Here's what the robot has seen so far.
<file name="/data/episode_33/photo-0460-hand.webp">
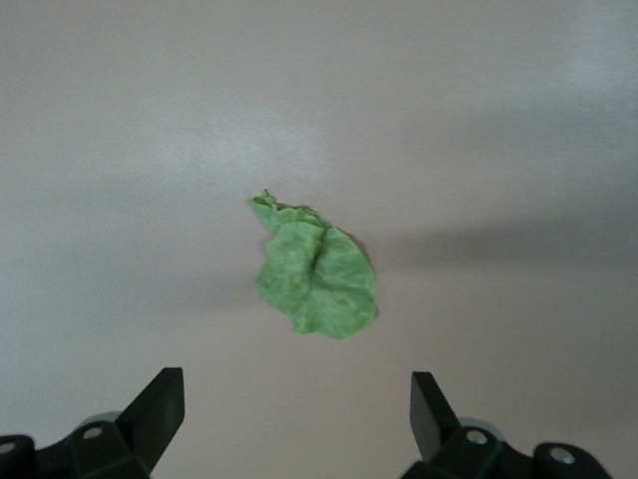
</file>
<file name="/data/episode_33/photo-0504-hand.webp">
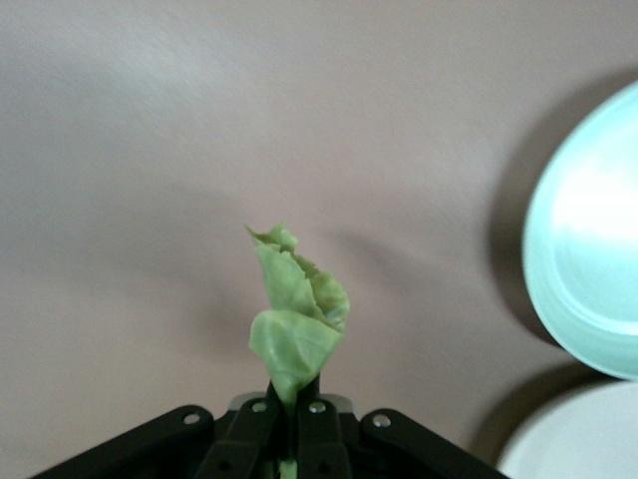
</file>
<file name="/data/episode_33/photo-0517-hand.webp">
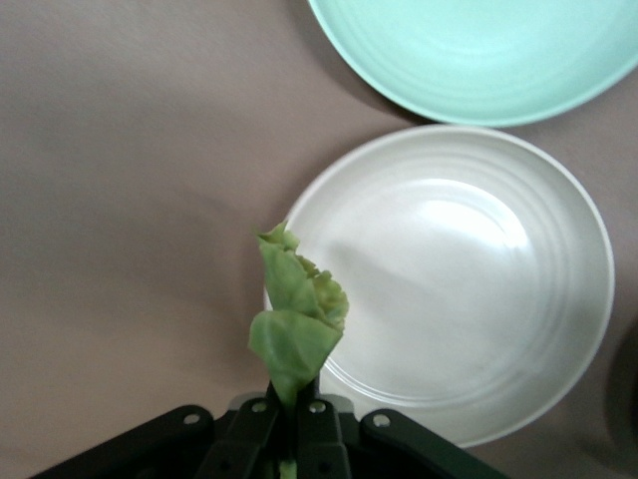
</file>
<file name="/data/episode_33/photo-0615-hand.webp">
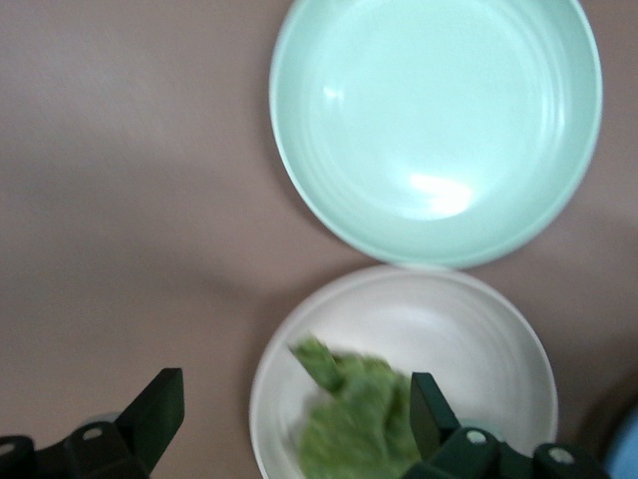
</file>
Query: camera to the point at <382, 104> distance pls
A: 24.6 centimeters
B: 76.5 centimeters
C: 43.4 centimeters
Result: A
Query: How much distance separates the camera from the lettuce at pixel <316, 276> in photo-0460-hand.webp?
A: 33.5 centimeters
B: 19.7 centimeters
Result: A
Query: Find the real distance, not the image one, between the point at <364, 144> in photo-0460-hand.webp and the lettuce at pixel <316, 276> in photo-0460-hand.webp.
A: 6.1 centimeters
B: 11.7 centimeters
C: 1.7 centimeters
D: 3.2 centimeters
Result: B
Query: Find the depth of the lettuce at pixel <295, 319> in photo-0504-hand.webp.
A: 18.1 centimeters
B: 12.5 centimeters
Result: B
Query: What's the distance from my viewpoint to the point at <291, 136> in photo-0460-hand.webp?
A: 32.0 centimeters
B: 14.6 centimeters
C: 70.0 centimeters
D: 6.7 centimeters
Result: A
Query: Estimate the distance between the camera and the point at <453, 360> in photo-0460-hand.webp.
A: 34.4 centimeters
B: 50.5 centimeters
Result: A
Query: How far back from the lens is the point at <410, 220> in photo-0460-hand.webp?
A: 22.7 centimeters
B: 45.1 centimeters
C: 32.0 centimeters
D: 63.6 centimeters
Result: C
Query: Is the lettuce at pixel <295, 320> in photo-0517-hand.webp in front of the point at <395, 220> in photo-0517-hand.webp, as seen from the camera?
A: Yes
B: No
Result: A
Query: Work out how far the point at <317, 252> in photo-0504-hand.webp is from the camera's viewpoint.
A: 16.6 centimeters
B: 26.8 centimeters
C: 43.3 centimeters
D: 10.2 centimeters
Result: B
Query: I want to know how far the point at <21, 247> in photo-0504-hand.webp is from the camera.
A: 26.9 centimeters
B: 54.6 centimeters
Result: A
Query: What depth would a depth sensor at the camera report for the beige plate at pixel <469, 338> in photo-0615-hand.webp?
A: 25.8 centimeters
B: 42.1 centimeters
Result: A
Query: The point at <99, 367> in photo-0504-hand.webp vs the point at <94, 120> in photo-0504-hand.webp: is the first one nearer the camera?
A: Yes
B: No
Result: B
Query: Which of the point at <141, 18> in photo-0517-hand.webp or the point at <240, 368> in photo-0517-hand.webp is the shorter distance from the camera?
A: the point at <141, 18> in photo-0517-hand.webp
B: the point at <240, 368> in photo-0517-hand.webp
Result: A
